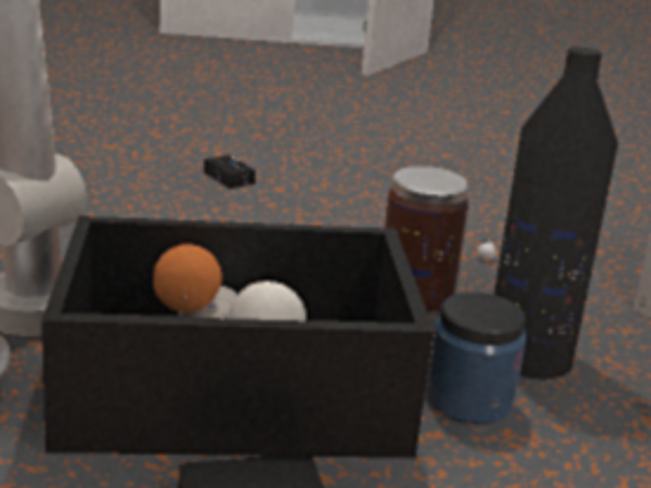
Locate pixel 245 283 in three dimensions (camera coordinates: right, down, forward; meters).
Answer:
(-0.077, 0.038, 0.957)

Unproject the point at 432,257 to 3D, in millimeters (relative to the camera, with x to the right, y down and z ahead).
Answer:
(111, 14, 1032)

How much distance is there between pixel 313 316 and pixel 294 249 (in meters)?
0.075

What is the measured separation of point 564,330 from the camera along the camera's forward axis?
37.05 inches

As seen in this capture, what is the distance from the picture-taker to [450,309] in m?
0.870

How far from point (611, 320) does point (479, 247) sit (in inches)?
7.35

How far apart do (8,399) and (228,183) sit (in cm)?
54.7

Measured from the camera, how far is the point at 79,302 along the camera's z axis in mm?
865

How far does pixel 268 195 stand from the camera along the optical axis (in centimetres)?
133.4

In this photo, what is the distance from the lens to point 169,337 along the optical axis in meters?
0.760

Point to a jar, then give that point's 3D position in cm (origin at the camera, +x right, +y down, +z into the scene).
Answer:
(477, 358), at (12.9, 9.8, 84.8)

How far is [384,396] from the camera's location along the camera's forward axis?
80.0 cm

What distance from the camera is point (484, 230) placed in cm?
128.3

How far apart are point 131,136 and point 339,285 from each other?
65.6 centimetres

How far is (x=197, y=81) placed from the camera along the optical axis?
1.815 m
